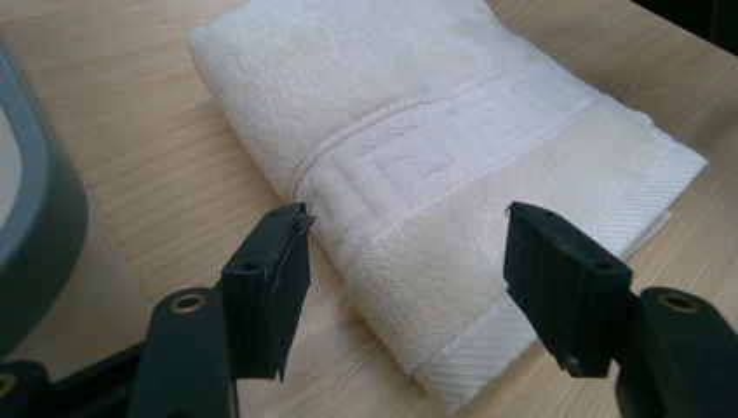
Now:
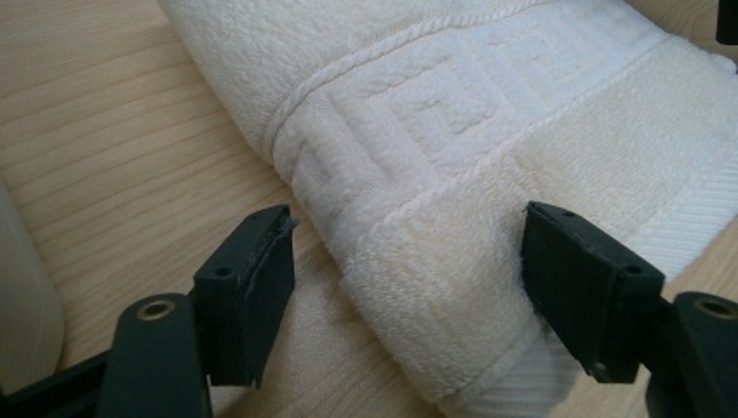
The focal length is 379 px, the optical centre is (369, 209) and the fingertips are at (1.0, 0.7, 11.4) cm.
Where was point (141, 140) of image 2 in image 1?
[198, 193]
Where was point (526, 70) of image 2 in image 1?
[478, 132]
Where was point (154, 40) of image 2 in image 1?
[202, 115]
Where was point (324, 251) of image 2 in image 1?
[334, 270]
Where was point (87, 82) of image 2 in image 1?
[156, 151]
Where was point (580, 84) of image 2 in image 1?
[520, 141]
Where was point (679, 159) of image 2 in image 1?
[597, 193]
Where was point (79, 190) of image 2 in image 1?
[155, 232]
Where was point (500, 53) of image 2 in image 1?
[458, 120]
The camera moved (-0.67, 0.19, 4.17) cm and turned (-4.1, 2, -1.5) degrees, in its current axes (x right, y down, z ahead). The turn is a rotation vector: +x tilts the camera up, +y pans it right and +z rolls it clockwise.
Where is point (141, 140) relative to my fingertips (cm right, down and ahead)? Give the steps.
Match in image 1: (198, 193)
Lens distortion: small
Without the rotation = (198, 193) rotated by (4.1, -2, 1.5) degrees = (182, 160)
Disparity in x = 182 - 141 = 41 px
Pixels from centre = 182 - 369 = -187 px
Depth = (focal length * move right - pixels from centre * move ahead) / disparity = (379 * (-0.67) - (-187) * 4.17) / 41 = (-253.93 - (-779.79)) / 41 = 525.86 / 41 = 12.8 cm
Right of the camera = (x - centre x) * depth / focal length = (141 - 369) * 12.8 / 379 = -7.7 cm
Down from the camera = (y - centre y) * depth / focal length = (140 - 209) * 12.8 / 379 = -2.3 cm
Offset = (right, down, depth) - fingertips = (-7.7, -2.3, 12.8) - (1.0, 0.7, 11.4) = (-8.7, -3.0, 1.4) cm
Between the fingers? no
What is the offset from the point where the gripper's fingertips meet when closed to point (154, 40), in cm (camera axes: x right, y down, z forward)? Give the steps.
Match in image 1: (202, 115)
Lens distortion: small
Without the rotation = (202, 115) rotated by (4.1, -2, 1.5) degrees = (185, 79)
Disparity in y = 79 - 40 = 39 px
Pixels from centre = 79 - 209 = -130 px
Depth = (focal length * move down - pixels from centre * move ahead) / disparity = (379 * 0.19 - (-130) * 4.17) / 39 = (72.01 - (-542.1)) / 39 = 614.11 / 39 = 15.7 cm
Right of the camera = (x - centre x) * depth / focal length = (154 - 369) * 15.7 / 379 = -8.9 cm
Down from the camera = (y - centre y) * depth / focal length = (40 - 209) * 15.7 / 379 = -7.0 cm
Offset = (right, down, depth) - fingertips = (-8.9, -7.0, 15.7) - (1.0, 0.7, 11.4) = (-9.9, -7.7, 4.3) cm
Between the fingers? no
